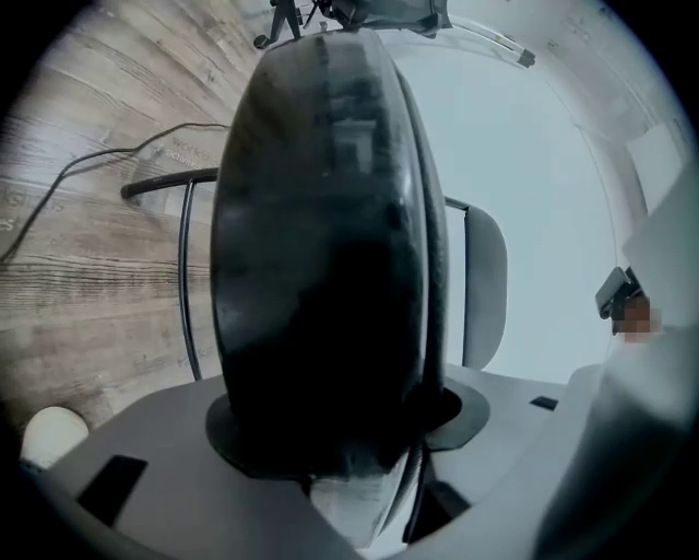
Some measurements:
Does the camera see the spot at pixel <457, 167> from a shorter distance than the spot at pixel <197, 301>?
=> No
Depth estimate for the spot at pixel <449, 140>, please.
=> Roughly 574 millimeters
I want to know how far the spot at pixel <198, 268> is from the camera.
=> Roughly 327 millimeters
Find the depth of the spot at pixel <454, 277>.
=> Roughly 598 millimeters
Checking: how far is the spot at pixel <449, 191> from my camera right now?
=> Roughly 589 millimeters
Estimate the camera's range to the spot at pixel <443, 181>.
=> Roughly 590 millimeters
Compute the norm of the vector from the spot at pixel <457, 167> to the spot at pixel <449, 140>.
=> Roughly 162 millimeters
